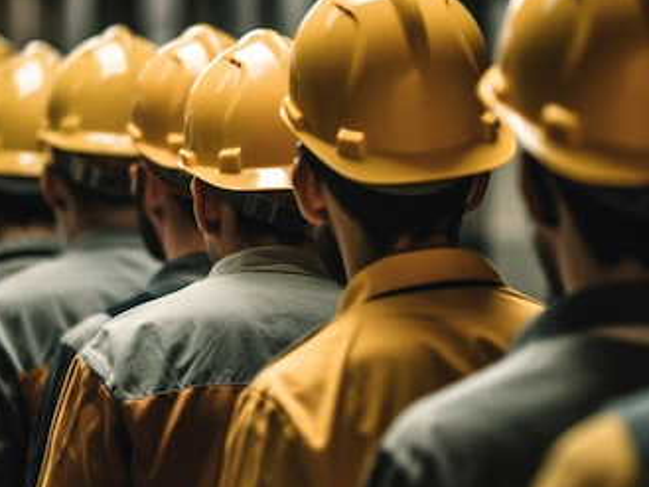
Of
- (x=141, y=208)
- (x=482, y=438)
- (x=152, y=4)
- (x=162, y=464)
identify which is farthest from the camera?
(x=152, y=4)

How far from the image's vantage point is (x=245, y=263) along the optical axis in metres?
2.80

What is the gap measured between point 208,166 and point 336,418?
35.9 inches

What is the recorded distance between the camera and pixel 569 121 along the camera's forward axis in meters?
1.75

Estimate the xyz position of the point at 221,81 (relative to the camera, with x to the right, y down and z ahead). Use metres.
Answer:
(-0.16, -0.26, 2.94)

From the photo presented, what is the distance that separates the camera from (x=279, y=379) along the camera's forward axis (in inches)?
83.0

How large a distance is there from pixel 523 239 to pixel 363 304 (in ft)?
15.4

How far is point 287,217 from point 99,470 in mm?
477

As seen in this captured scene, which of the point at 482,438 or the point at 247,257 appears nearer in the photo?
the point at 482,438

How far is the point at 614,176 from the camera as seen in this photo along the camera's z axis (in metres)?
1.71

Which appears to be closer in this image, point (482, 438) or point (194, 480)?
point (482, 438)

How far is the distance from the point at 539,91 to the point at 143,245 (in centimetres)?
205

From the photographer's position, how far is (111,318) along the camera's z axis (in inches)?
115

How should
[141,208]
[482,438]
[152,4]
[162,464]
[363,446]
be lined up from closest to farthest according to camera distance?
[482,438], [363,446], [162,464], [141,208], [152,4]

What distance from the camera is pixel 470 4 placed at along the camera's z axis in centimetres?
702

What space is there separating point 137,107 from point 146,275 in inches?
15.7

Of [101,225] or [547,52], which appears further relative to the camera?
[101,225]

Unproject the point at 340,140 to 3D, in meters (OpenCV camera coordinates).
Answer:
(0.02, -0.13, 2.28)

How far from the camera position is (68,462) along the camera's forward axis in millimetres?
2786

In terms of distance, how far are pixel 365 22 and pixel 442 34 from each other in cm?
10

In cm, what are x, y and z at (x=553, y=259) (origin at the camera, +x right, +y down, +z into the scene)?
(23, 2, 182)

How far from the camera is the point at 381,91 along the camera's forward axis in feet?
7.52

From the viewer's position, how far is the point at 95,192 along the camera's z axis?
149 inches
